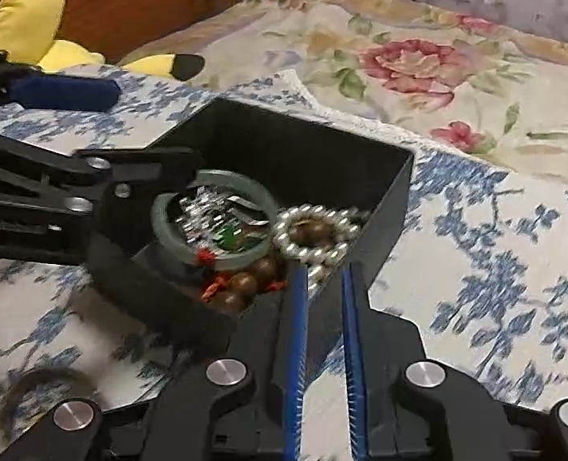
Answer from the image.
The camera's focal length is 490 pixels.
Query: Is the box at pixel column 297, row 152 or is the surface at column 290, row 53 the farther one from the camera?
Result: The surface at column 290, row 53.
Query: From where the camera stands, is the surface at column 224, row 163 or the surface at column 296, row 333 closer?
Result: The surface at column 296, row 333.
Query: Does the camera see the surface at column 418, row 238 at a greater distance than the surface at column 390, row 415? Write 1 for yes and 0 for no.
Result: 1
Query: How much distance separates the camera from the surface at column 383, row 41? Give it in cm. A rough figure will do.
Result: Roughly 114 cm.
